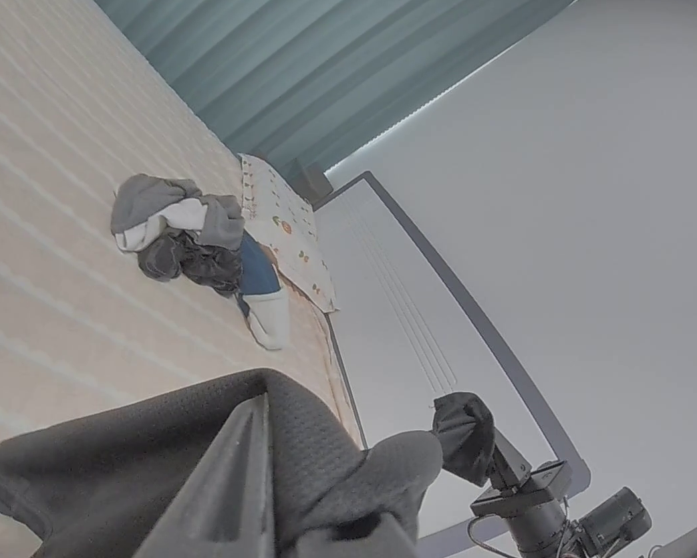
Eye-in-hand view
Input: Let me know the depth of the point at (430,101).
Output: 1.84 m, roughly.
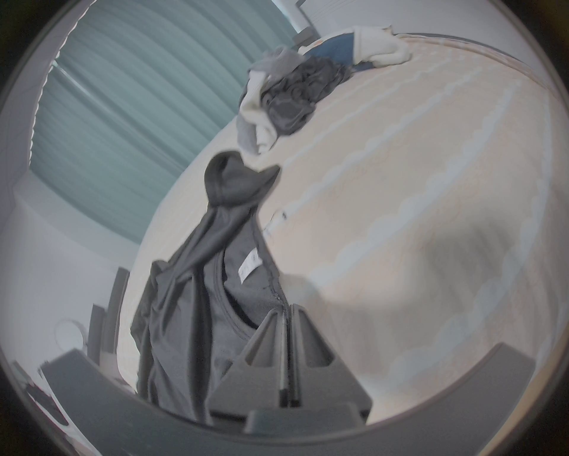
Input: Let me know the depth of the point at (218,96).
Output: 1.03 m, roughly.
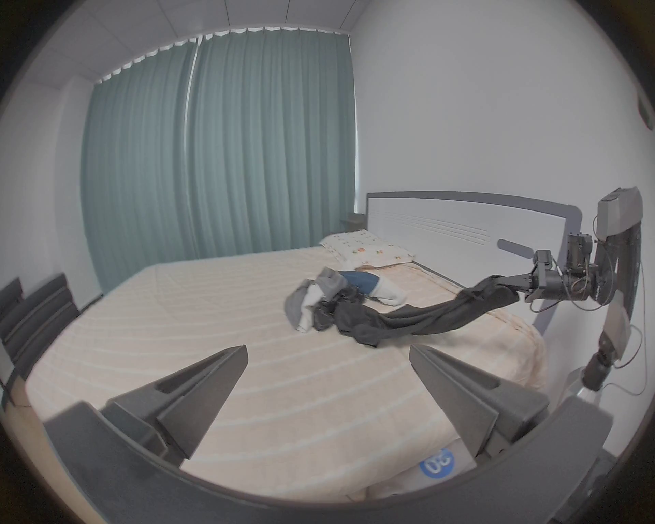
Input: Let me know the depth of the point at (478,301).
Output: 0.33 m, roughly.
